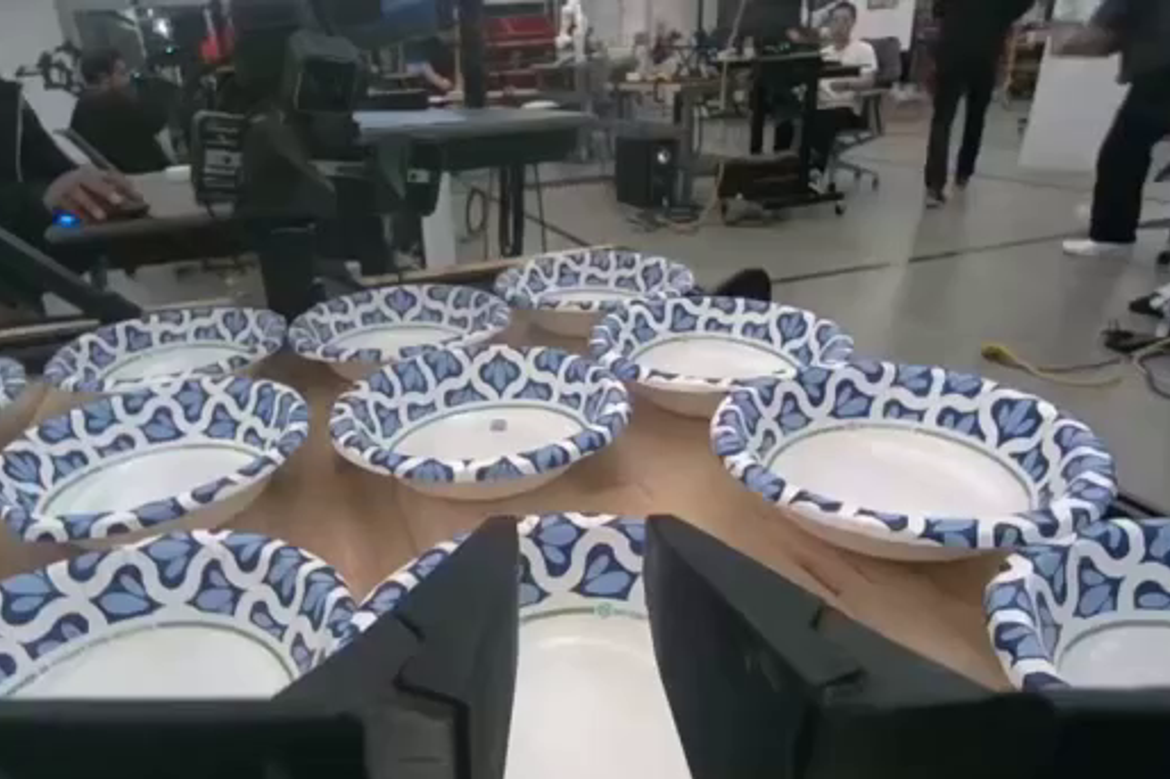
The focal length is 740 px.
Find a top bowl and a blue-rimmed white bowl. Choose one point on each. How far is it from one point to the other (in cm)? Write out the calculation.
Top bowl: pixel (201, 340), depth: about 65.3 cm
Blue-rimmed white bowl: pixel (378, 326), depth: about 65.5 cm
Difference across the image: about 15.8 cm
Depth difference = 65.5 - 65.3 = 0.2 cm
Straight-line distance = sqrt(difference across the image^2 + depth difference^2) = sqrt(15.8^2 + 0.2^2) = 15.8 cm
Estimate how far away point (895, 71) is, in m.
3.92
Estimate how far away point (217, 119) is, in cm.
49.2
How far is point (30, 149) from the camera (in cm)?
99.0
